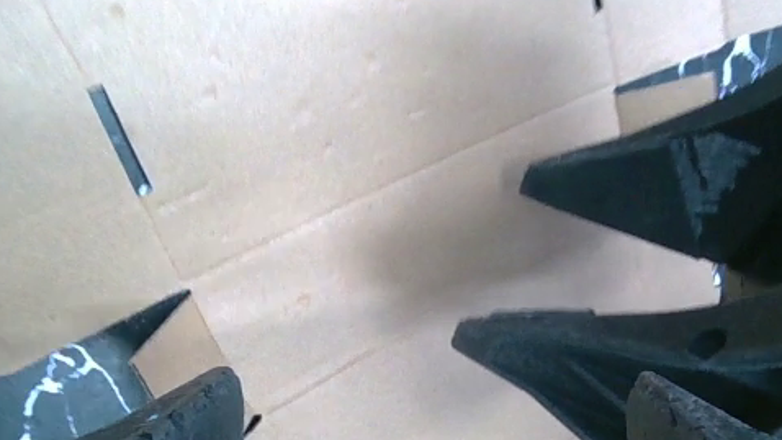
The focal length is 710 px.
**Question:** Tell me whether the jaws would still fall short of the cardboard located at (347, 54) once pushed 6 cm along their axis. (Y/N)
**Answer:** Y.

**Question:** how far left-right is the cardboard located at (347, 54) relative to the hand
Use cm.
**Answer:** 2.7 cm left.

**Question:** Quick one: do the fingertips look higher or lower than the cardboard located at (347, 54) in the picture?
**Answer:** Lower.

